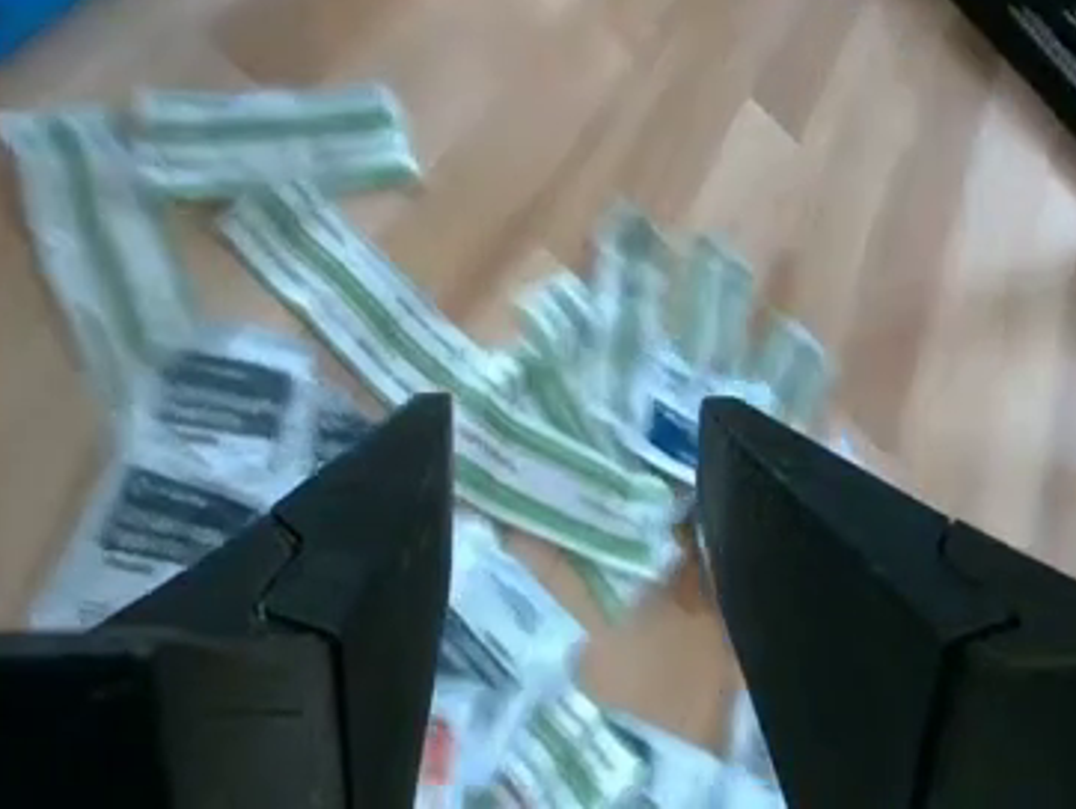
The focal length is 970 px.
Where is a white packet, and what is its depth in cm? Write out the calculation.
Position in the image: (218, 426)
Edge pixels: (55, 568), (311, 359)
Apparent size = √((311 − 55)² + (568 − 359)²) = 330 px
True size ≈ 8.3 cm
Depth = focal length × true size ÷ apparent size = 970 × 8.3 ÷ 330 = 24.4 cm
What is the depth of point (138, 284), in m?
0.253
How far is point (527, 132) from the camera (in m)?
0.347
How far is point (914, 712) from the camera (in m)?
0.062
